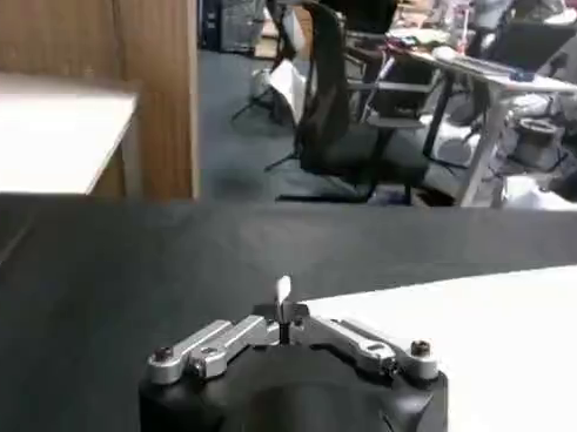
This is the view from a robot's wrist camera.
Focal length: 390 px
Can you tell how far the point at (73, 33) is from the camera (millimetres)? Somewhere near 1007 mm.
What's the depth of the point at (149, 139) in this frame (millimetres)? Estimated at 1024 mm.
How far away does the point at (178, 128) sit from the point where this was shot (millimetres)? I'd say 923 mm.
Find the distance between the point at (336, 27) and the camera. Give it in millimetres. Its depth is about 1414 mm.
